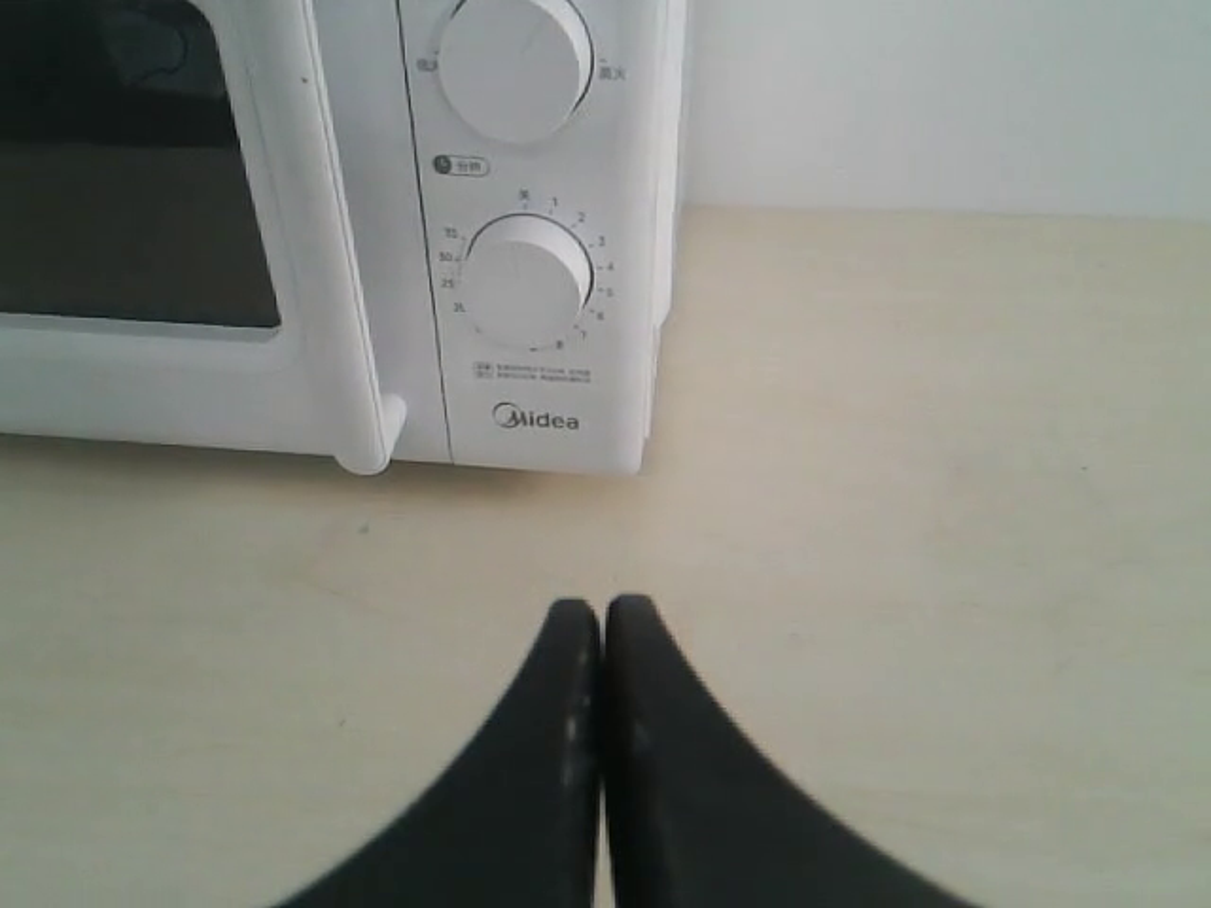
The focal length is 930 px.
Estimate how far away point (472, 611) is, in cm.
34.9
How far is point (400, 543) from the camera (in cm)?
38.0
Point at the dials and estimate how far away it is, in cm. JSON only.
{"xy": [526, 282], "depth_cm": 31.9}
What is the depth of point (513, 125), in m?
0.29
